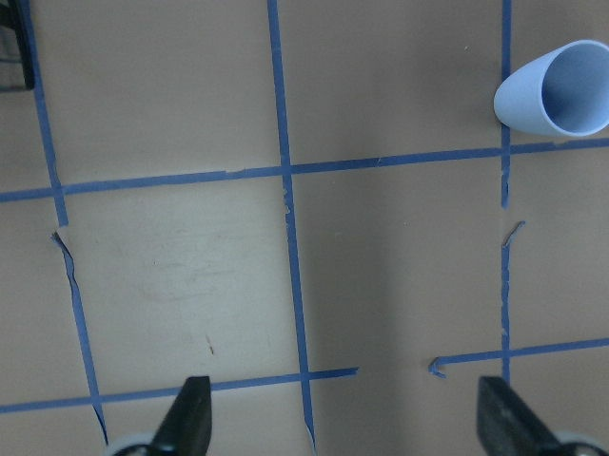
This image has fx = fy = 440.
gap fingertips the light blue cup: 42.9 cm
